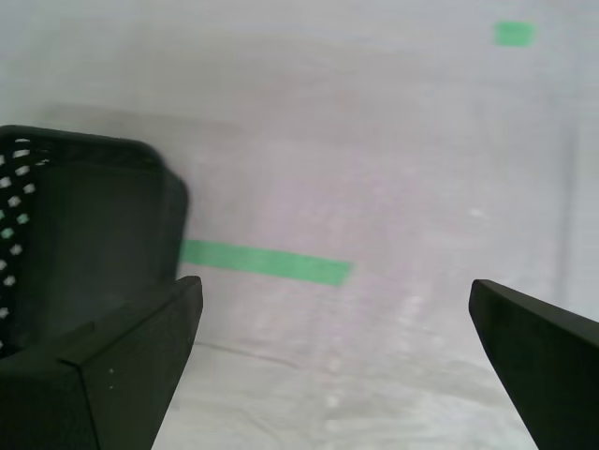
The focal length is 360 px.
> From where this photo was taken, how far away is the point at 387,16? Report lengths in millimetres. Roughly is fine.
In camera coordinates, the point at 387,16 has a depth of 298 mm.
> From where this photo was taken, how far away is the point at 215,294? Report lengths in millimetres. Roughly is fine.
In camera coordinates, the point at 215,294 has a depth of 282 mm.
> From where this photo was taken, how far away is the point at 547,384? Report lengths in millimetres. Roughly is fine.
In camera coordinates, the point at 547,384 has a depth of 77 mm.
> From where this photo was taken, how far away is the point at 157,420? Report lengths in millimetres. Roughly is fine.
In camera coordinates, the point at 157,420 has a depth of 82 mm.
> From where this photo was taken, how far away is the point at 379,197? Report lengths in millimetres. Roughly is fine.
In camera coordinates, the point at 379,197 has a depth of 284 mm.
